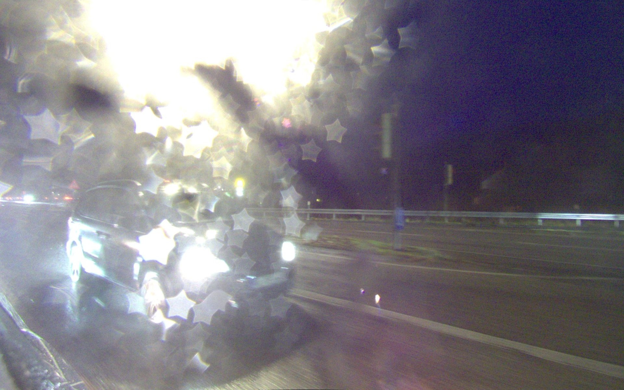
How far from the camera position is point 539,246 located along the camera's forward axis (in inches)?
366

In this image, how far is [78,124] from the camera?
2674 centimetres

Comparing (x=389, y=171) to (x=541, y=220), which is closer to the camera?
(x=389, y=171)

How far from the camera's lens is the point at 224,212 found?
5.43 m

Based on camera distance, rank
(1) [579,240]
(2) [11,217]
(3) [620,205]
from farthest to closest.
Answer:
(2) [11,217]
(3) [620,205]
(1) [579,240]

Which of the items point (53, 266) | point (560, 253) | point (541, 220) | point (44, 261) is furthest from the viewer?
point (541, 220)

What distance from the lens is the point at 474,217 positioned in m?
18.8

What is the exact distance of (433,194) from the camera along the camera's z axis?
2690 centimetres

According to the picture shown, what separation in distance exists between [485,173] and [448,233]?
172 ft

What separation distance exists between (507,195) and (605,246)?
13590mm

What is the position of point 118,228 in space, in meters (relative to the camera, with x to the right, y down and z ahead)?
(-2.53, 0.46, 4.35)

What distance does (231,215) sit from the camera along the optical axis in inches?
215

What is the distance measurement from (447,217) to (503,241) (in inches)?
372

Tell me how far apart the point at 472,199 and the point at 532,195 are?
6.44 meters

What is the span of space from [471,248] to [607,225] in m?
14.8

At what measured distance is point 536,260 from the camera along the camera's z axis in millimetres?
7229

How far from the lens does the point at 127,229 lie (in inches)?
166

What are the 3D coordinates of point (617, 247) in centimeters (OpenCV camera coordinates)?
(883, 148, 923)

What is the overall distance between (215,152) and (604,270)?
1238 cm

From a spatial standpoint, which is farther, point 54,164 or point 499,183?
point 54,164

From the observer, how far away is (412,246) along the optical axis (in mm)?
8637

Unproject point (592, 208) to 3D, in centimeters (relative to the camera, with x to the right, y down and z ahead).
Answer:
(1824, 93, 2074)

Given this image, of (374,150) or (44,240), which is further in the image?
(44,240)
